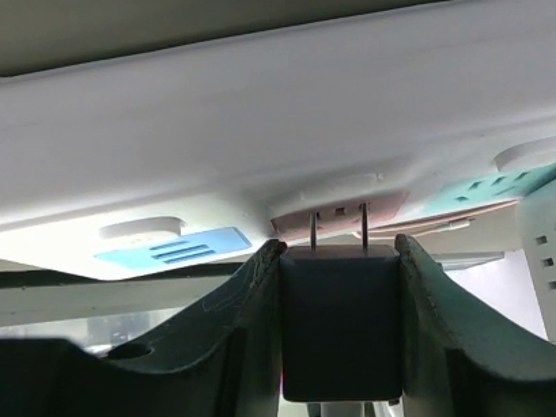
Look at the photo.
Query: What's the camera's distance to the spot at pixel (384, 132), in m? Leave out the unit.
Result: 0.098
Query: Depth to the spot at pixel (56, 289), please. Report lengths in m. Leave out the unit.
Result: 0.341
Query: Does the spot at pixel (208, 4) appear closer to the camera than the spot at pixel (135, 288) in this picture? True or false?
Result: true
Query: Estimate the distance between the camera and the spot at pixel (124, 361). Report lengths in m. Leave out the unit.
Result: 0.069
